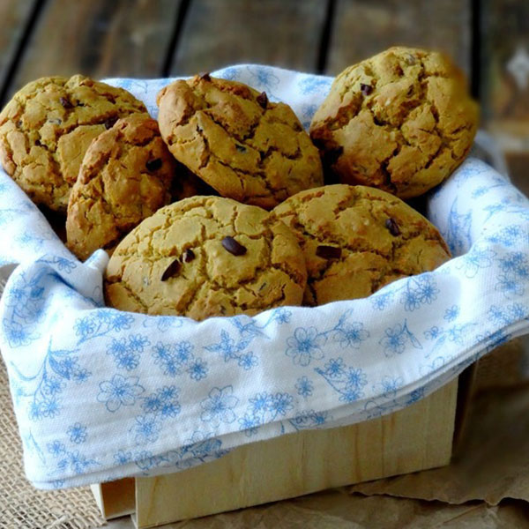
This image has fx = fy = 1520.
Length of the golden brown cookie at <207, 262> (longest side)?
[a] 16.4 cm [b] 2.2 cm [c] 4.3 cm [d] 8.4 cm

[d] 8.4 cm

Depth of the wooden crate from the viewer?
[a] 67.1 cm [b] 660.3 cm [c] 143.8 cm [d] 308.1 cm

[a] 67.1 cm

What distance is the golden brown cookie at <207, 262> from the camera at?
[a] 65.1 cm [b] 132.0 cm

[a] 65.1 cm

